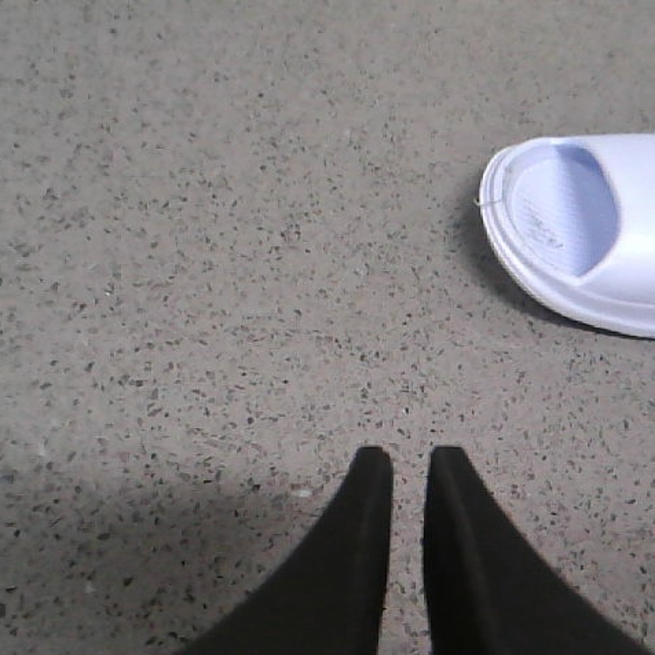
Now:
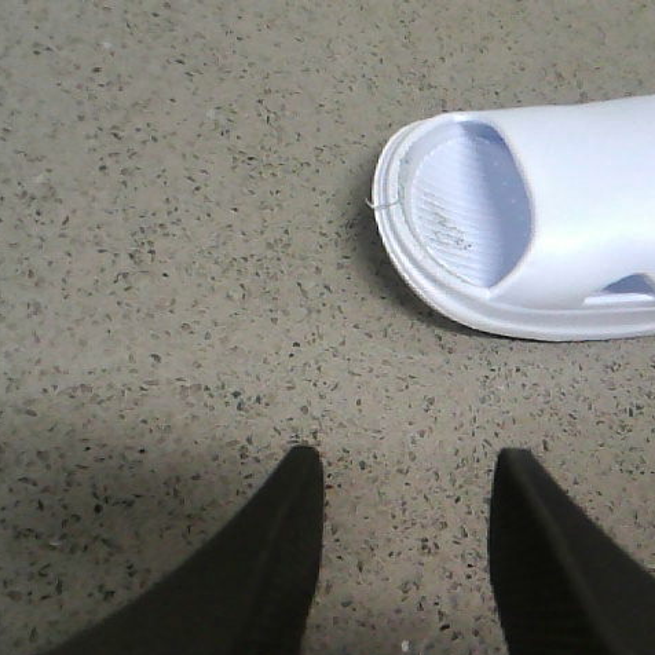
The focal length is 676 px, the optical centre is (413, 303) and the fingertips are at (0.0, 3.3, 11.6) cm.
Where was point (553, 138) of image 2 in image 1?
[640, 158]
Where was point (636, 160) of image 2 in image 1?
out of view
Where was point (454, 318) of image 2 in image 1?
[546, 303]
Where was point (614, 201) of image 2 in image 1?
out of view
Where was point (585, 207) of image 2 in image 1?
out of view
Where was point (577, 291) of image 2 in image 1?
out of view
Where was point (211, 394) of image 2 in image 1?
[340, 345]
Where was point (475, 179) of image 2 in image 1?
[567, 194]
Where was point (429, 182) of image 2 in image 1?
[527, 191]
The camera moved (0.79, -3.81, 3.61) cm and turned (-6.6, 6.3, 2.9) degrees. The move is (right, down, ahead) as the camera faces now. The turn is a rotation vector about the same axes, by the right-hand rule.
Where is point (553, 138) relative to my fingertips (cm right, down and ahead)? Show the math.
In image 1: (640, 158)
Lens distortion: small
Corrected for the turn = (640, 158) rotated by (6.6, -6.3, -2.9) degrees = (556, 70)
Disparity in y = 70 - 138 = -68 px
Pixels from centre = 70 - 303 = -233 px
Depth = (focal length · move down - pixels from centre · move ahead) / disparity = (676 · (-3.81) - (-233) · 3.61) / (-68) = (-2575.56 - (-841.13)) / (-68) = -1734.43 / (-68) = 25.5 cm
Right of the camera = (x - centre x) · depth / focal length = (553 - 413) · 25.5 / 676 = 5.3 cm
Down from the camera = (y - centre y) · depth / focal length = (138 - 303) · 25.5 / 676 = -6.2 cm
Offset = (right, down, depth) - fingertips = (5.3, -6.2, 25.5) - (0.0, 3.3, 11.6) = (5.3, -9.5, 13.9) cm
Is that point where the fingertips would close? no
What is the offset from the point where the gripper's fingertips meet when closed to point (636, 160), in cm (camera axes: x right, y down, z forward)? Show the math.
In image 1: out of view, so can't triangulate
Depth ≈ 24.9 cm
Right of the camera = (x - centre x) · depth / focal length = (636 - 413) · 24.9 / 676 = 8.2 cm
Down from the camera = (y - centre y) · depth / focal length = (160 - 303) · 24.9 / 676 = -5.3 cm
Offset = (right, down, depth) - fingertips = (8.2, -5.3, 24.9) - (0.0, 3.3, 11.6) = (8.2, -8.6, 13.3) cm
Is that point where the fingertips would close? no
